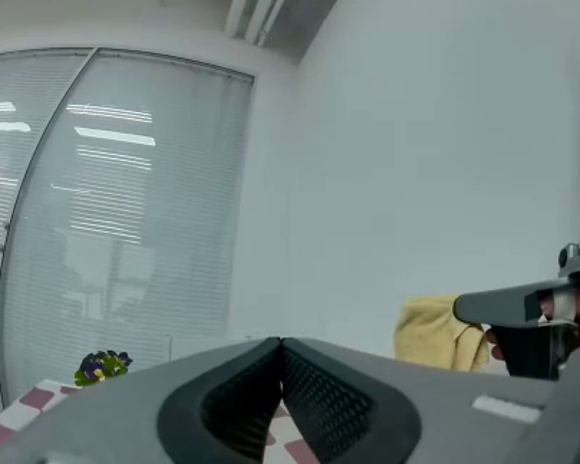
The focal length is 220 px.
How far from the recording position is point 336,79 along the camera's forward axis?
87.2 cm

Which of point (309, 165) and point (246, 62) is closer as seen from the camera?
point (309, 165)

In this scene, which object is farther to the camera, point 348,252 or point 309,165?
point 309,165

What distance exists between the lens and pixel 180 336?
0.766 meters

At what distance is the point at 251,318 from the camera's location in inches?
34.43

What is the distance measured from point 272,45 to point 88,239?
5.746ft

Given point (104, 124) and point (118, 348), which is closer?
point (118, 348)

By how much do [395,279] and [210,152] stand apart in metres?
0.973

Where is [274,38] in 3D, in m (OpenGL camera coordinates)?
(-0.103, 1.549, -1.392)

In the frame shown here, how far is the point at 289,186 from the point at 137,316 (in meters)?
0.922

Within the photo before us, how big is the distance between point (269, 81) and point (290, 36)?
716mm

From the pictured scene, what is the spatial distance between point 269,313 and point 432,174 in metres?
0.795

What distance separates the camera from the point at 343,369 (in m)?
0.072

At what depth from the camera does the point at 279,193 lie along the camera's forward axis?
3.522ft

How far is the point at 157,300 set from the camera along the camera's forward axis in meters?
0.764

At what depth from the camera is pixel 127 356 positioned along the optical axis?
0.321 meters

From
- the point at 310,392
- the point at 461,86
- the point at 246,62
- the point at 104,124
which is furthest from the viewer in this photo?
the point at 246,62

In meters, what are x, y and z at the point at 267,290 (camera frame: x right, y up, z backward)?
(-0.097, -0.260, -0.931)

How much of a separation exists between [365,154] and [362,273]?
36.3cm

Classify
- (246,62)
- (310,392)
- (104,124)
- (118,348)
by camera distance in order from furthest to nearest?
1. (246,62)
2. (104,124)
3. (118,348)
4. (310,392)

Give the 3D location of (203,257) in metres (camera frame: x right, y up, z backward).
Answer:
(-0.372, -0.111, -0.883)

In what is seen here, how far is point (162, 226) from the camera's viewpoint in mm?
841

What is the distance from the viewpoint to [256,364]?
0.081 meters
